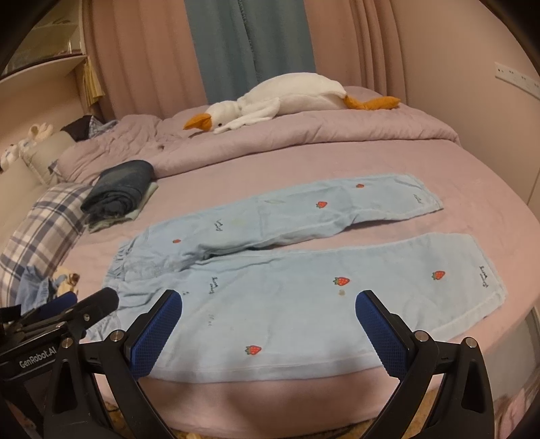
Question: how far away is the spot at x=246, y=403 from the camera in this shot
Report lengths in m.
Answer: About 0.170 m.

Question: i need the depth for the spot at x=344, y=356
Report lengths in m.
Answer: About 0.191 m.

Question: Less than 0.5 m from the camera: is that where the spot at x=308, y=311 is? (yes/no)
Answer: Yes.

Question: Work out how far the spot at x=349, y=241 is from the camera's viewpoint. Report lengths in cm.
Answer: About 31.6 cm.

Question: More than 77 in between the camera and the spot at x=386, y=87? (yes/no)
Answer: No.

